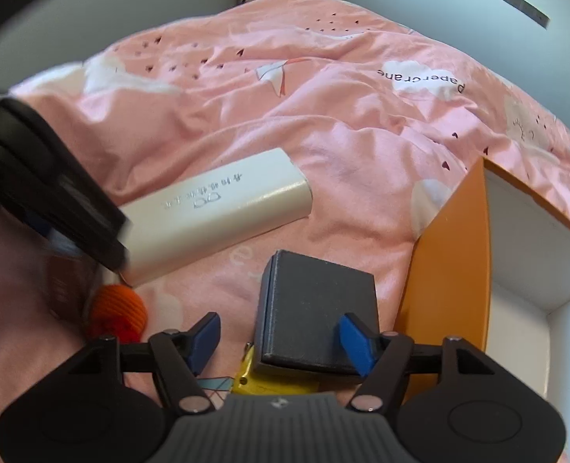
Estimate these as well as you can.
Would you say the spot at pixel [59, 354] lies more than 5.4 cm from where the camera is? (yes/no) yes
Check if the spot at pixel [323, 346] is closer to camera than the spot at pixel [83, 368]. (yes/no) no
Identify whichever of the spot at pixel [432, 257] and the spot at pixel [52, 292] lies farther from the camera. spot at pixel [432, 257]
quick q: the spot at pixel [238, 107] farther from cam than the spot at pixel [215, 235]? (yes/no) yes
